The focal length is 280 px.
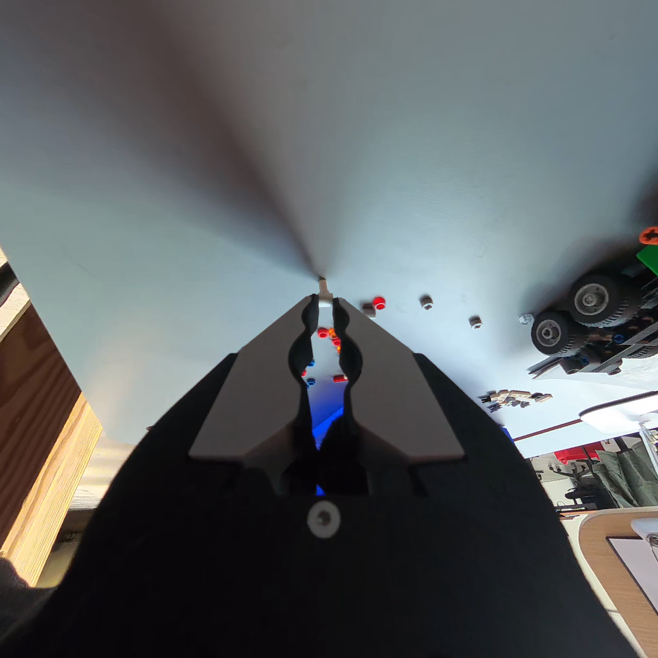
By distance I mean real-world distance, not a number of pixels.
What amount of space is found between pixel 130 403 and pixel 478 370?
0.34 m

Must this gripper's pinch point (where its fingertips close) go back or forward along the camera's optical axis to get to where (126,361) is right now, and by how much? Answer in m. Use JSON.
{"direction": "forward", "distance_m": 0.063}

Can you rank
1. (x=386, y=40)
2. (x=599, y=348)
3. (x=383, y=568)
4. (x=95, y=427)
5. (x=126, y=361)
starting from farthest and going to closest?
(x=95, y=427) > (x=126, y=361) > (x=599, y=348) > (x=386, y=40) > (x=383, y=568)

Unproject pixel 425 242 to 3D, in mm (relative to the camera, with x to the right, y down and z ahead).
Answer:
(49, -44, 139)

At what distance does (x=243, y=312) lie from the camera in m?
0.17

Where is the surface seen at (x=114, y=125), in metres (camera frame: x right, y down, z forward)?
(-0.074, -0.070, 0.095)

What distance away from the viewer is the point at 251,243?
0.443ft

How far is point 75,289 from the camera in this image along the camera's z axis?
0.15 metres

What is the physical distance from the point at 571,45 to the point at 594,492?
6148 mm

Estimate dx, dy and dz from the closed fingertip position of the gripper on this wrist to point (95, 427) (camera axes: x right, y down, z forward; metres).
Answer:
(-0.489, 0.222, 0.428)

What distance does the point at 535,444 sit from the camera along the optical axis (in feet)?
1.62

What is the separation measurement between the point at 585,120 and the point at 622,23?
0.080 feet

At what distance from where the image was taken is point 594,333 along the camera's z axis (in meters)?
0.18

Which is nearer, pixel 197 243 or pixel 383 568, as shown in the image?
pixel 383 568

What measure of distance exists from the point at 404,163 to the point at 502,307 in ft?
0.41

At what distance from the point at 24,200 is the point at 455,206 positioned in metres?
0.18

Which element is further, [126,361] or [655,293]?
[126,361]

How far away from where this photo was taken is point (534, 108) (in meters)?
0.10

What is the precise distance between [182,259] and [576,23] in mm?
167

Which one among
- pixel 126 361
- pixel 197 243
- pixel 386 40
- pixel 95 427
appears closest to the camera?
pixel 386 40

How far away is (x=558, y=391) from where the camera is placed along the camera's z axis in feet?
0.98

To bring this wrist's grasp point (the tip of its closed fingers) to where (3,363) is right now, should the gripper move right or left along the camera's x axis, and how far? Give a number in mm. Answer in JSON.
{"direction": "left", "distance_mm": 572}

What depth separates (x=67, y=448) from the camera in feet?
1.58

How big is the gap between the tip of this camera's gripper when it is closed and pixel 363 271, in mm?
26

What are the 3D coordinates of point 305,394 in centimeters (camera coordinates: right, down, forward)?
(-0.7, 1.9, 8.0)

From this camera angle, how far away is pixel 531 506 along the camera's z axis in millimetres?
55
